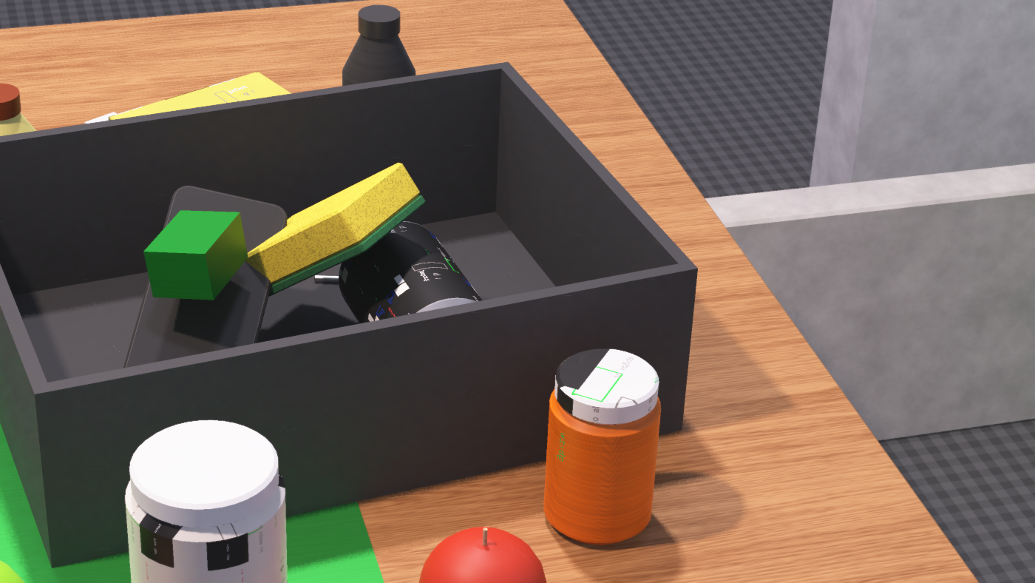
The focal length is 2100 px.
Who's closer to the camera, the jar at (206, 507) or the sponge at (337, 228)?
The jar
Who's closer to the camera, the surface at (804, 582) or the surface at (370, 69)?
The surface at (804, 582)
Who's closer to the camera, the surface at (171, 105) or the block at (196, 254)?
The block at (196, 254)
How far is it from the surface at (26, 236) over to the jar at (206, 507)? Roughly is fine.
0.4 meters
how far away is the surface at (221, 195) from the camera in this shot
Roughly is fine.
1.4 meters
